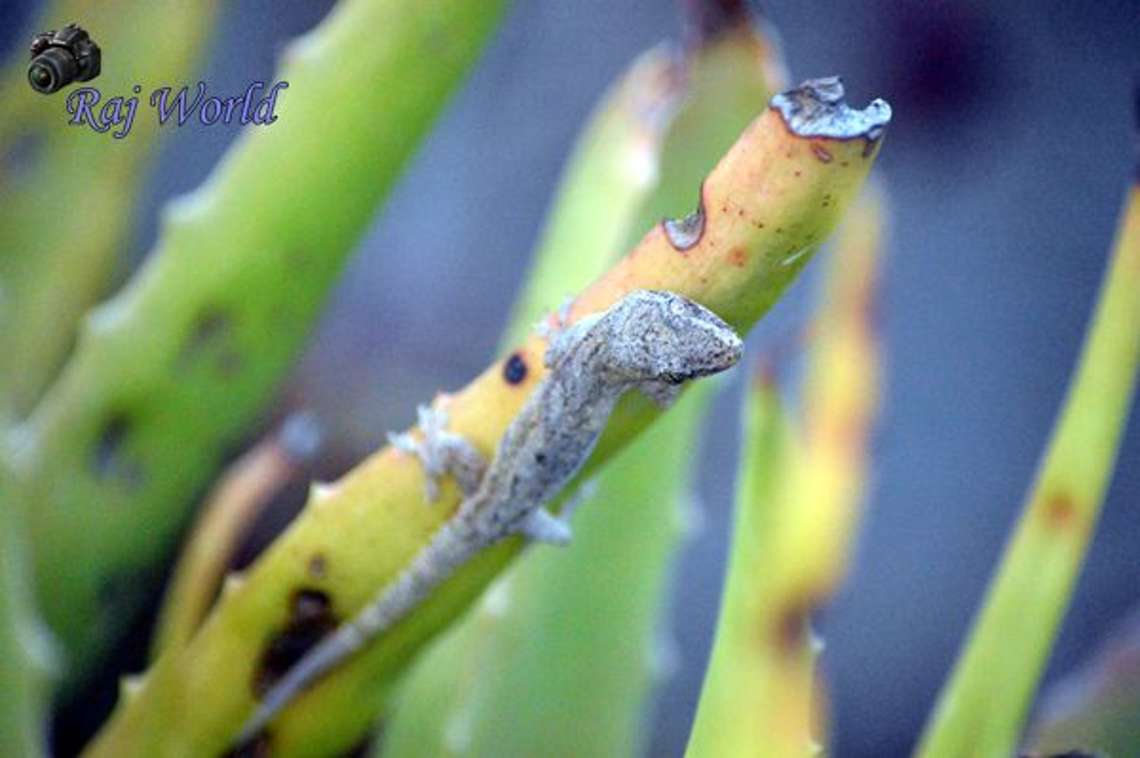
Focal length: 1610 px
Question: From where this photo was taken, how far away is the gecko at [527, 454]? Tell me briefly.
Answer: The depth is 18.6 cm.

